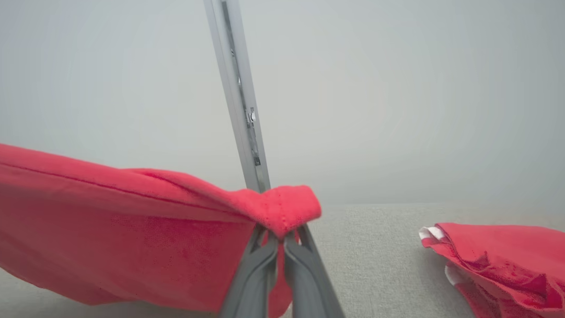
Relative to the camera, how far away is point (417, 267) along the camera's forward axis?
275 mm

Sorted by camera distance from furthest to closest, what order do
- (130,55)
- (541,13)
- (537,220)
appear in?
(130,55), (541,13), (537,220)

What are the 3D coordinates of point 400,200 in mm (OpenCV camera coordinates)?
(314, 112, 693)

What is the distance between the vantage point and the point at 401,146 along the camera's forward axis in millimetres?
640

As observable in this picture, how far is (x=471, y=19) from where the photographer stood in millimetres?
515

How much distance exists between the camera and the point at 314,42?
59.8cm

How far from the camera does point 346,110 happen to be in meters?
0.637

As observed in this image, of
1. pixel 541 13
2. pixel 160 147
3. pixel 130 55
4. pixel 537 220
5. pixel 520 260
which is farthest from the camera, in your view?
pixel 160 147

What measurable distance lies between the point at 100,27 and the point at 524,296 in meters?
0.923

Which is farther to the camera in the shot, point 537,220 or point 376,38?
point 376,38

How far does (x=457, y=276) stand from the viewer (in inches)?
9.62

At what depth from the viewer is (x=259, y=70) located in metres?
0.650

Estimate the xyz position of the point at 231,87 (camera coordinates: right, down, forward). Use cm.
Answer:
(-13.0, -18.4, 67.4)

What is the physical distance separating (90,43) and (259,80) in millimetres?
480

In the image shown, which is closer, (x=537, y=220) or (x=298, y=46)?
(x=537, y=220)

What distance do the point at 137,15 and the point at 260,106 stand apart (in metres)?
0.380

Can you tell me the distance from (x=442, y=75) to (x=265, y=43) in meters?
0.399

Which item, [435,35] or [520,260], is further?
[435,35]

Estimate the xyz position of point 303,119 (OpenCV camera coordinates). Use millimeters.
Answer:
(56, -100, 671)

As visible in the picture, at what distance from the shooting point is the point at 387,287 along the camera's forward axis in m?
0.254

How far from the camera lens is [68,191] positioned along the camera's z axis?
0.115m

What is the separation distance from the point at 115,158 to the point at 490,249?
3.098 feet

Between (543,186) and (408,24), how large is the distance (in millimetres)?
495
